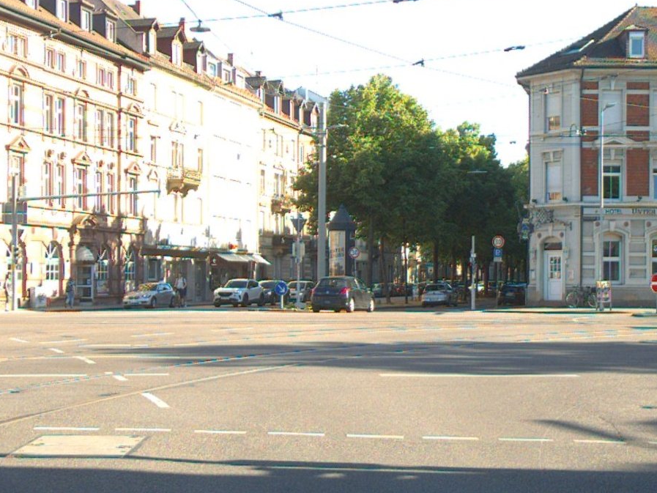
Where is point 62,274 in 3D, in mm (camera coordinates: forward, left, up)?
(66757, 15007, -1499)

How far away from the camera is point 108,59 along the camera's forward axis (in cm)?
7207

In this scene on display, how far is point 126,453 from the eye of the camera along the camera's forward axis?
362 inches

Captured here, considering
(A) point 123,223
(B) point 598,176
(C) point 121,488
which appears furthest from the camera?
(A) point 123,223

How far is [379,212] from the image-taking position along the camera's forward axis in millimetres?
71457

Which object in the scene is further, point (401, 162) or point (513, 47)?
point (401, 162)

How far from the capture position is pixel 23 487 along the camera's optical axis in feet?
25.3

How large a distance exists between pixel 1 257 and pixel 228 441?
2051 inches

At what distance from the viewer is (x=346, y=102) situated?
70128mm

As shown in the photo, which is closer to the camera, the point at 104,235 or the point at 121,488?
the point at 121,488

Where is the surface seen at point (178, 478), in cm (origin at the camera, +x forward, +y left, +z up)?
(833, 106, -156)

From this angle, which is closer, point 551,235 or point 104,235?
point 551,235

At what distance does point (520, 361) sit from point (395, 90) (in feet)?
173

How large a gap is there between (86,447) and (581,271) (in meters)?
50.4

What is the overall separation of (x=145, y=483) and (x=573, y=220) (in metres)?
51.6

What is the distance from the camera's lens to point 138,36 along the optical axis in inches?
3029

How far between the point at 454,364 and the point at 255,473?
1018 cm

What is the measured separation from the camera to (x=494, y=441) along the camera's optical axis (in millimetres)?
10518

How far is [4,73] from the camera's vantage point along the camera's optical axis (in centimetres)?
6012

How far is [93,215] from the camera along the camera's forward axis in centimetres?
6936

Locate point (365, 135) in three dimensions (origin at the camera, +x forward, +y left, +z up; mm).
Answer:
(70404, -2220, 6250)

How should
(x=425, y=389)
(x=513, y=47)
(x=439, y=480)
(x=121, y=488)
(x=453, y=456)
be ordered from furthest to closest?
(x=513, y=47) > (x=425, y=389) > (x=453, y=456) > (x=439, y=480) > (x=121, y=488)

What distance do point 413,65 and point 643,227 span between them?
36.7 metres
